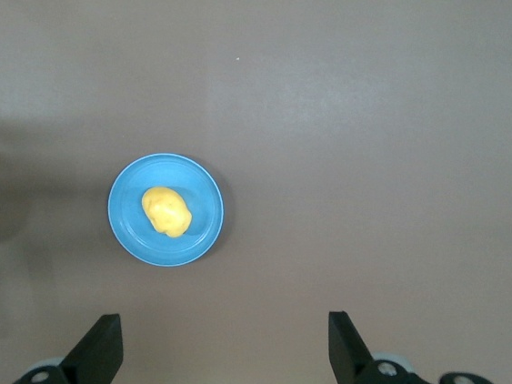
Does the yellow potato come after or before the image centre in a left-to-right scan?
A) after B) before

B)

Would the blue plate @ (168, 170) overhang the gripper less than the yellow potato does?
A) no B) yes

A)

Between the blue plate @ (168, 170) and the image centre, which has the smaller pixel x-coordinate, the centre or the object?
A) the centre B) the object

B)

Which one would be too big for the other's tight-fitting case, the blue plate @ (168, 170) or the yellow potato?
A) the yellow potato B) the blue plate

B)

Dragging the yellow potato to the left in the image: away from the centre or toward the centre?
A) away from the centre B) toward the centre

A)

